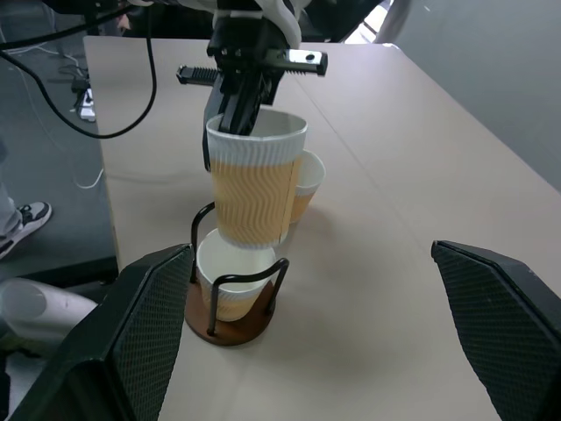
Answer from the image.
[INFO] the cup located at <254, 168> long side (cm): 10.0
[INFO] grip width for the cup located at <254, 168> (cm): 5.8
